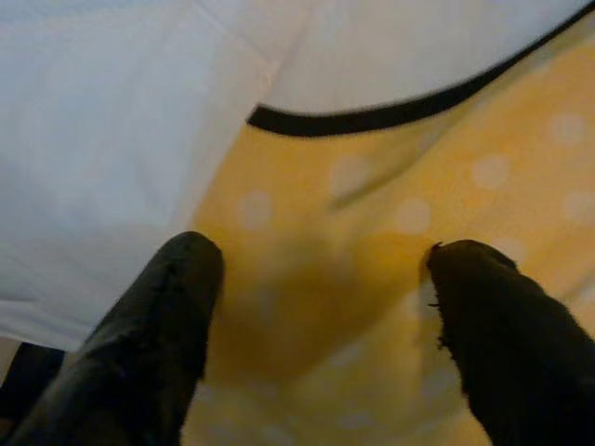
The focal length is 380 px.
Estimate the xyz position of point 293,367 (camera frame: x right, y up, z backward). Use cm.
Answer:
(0.0, -4.5, -11.5)

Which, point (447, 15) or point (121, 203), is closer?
point (447, 15)

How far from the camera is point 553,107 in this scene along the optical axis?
0.334 feet

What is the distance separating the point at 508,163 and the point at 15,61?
0.467 ft

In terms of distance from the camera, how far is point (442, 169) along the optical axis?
102 millimetres

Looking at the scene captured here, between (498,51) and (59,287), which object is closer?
(498,51)

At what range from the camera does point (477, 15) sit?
0.094m

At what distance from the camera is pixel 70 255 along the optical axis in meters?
0.120

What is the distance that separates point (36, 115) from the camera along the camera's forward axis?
111mm

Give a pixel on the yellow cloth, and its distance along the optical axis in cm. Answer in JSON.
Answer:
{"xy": [372, 214], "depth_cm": 10.4}

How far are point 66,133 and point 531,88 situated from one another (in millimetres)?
132

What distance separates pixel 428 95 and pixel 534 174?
3.7 centimetres

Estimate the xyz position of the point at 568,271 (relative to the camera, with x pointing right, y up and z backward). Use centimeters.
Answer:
(7.6, -1.5, -10.4)

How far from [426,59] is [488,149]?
0.097 ft

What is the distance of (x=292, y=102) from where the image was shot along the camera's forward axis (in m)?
0.102

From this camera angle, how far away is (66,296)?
127 mm

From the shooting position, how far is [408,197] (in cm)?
10.3
